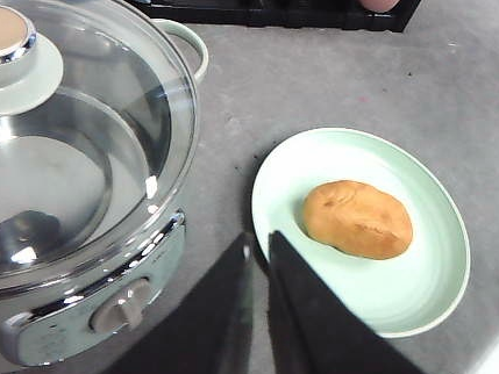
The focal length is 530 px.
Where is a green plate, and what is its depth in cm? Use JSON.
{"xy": [404, 294], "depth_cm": 45.5}
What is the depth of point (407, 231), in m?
0.445
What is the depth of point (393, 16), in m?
0.675
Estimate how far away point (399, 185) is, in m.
0.526
